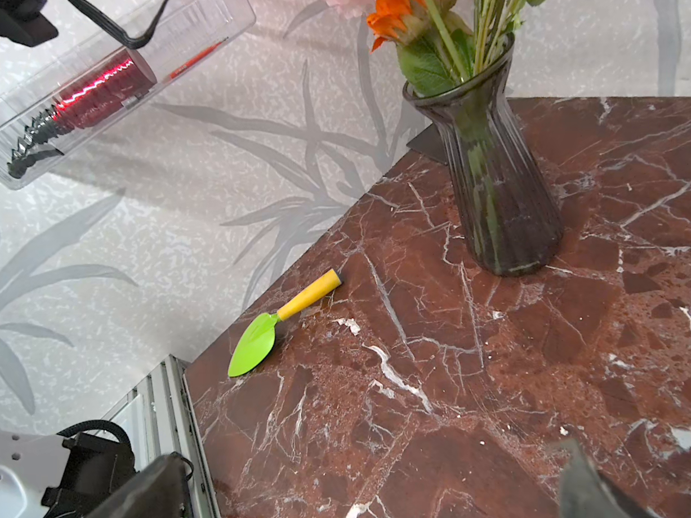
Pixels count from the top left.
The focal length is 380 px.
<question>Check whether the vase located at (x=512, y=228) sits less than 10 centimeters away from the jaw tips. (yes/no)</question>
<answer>no</answer>
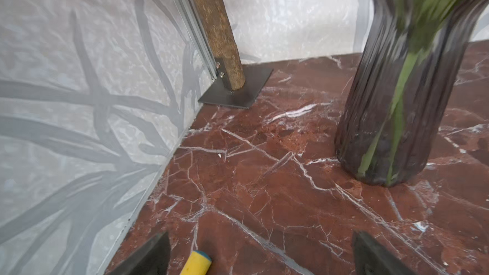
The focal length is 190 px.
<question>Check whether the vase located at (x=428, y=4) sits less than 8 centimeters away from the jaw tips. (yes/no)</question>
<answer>no</answer>
